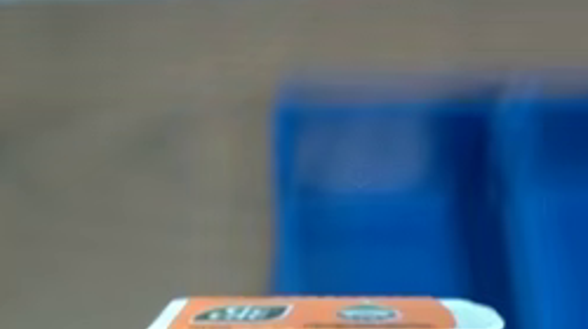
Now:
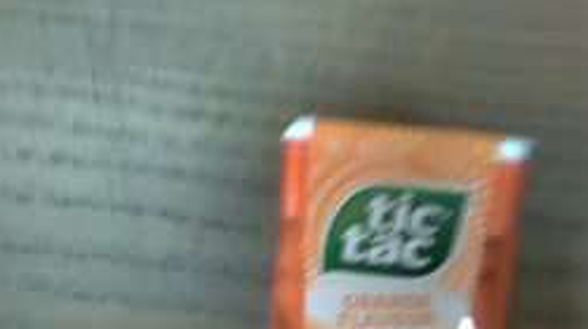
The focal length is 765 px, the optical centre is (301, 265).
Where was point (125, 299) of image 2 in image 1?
out of view
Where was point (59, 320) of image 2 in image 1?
out of view
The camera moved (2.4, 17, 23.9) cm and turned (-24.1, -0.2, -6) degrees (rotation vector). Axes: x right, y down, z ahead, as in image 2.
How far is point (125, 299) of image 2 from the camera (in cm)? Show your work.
Match in image 1: out of view, so can't triangulate
Depth by eye: about 13.5 cm
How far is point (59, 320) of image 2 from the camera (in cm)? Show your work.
Match in image 1: out of view, so can't triangulate
Depth by eye: about 13.5 cm
